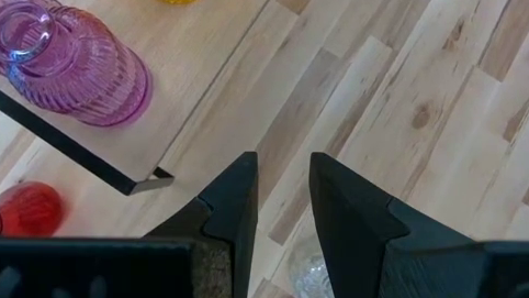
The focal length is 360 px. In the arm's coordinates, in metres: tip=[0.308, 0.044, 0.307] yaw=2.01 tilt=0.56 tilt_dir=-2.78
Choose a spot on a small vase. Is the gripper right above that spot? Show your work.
Small vase: pixel (25, 212)
Going straight down, the gripper lands at: (253, 179)
Offset right in the picture ≈ -0.223 m
Offset up in the picture ≈ -0.031 m
Picture right, in the arm's axes = (cos(yaw), sin(yaw)) = (cos(2.01), sin(2.01)) = (-0.425, 0.905)
Picture up, in the arm's axes = (-sin(yaw), cos(yaw)) = (-0.905, -0.425)
Move = offset right * picture right + offset up * picture up = -0.223 * (-0.425, 0.905) + (-0.031) * (-0.905, -0.425) = (0.123, -0.189) m
Goal = tip + move = (0.308, 0.044) + (0.123, -0.189) = (0.431, -0.145) m
Distance to move = sqrt(0.123^2 + (-0.189)^2) = 0.225 m
Lined up (within 0.02 m)? 0.225 >= 0.02, so no
